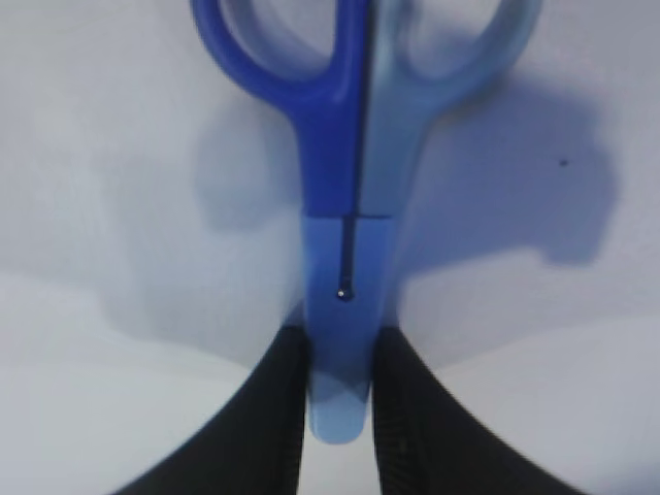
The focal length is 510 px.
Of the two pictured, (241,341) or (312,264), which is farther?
(241,341)

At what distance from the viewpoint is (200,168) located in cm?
9.8

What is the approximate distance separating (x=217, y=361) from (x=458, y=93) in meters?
0.084

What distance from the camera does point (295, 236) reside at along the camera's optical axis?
10.6 centimetres

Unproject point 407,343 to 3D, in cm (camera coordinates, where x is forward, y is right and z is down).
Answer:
(10.8, 1.6, 2.4)

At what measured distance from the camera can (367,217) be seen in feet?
0.316

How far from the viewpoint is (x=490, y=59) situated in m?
0.084

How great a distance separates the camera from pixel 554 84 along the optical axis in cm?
8.9

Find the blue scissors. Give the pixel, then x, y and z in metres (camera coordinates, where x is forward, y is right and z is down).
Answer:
[356, 155], at (0.090, 0.004, -0.013)

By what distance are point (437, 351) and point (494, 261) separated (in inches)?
1.11

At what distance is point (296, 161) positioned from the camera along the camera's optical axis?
0.317 feet

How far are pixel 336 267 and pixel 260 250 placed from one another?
0.018m

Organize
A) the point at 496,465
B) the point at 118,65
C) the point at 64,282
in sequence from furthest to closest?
the point at 64,282 > the point at 118,65 > the point at 496,465

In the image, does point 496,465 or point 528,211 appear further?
point 528,211

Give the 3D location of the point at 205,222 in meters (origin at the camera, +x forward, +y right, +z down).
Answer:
(0.104, -0.026, -0.002)

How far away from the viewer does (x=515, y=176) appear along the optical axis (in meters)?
0.098

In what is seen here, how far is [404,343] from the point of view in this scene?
108mm

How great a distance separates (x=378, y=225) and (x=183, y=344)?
58 mm
